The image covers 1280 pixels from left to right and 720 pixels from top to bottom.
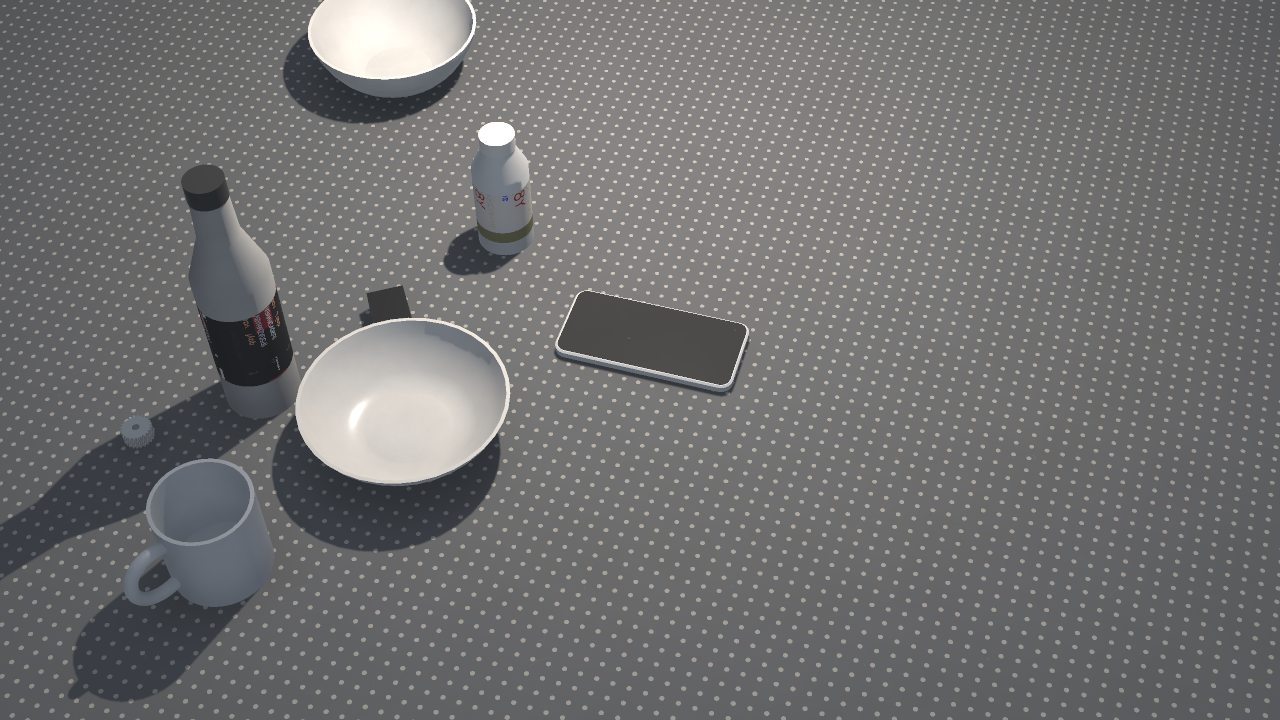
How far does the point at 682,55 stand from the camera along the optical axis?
1.572 metres

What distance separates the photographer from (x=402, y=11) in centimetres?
158.0

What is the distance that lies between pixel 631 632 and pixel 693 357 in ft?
0.842

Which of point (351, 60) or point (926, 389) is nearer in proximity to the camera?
point (926, 389)

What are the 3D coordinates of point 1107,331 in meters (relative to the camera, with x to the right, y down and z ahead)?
(0.387, -0.024, 1.335)

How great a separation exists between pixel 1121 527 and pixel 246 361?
0.672m

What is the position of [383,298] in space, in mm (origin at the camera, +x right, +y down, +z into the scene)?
(-213, -51, 1339)

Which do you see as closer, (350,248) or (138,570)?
(138,570)

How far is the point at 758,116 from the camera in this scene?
4.962 feet

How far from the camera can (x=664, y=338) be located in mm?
1322

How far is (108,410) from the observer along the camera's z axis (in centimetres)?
128.7

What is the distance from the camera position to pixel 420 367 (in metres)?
1.299

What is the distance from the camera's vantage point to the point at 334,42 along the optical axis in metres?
1.548

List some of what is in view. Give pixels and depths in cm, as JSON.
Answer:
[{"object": "bowl", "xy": [402, 401], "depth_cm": 128.6}]

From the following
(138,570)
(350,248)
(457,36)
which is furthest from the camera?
(457,36)

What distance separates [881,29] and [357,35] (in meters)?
0.515

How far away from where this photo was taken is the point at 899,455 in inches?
49.32

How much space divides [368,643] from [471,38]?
616 mm
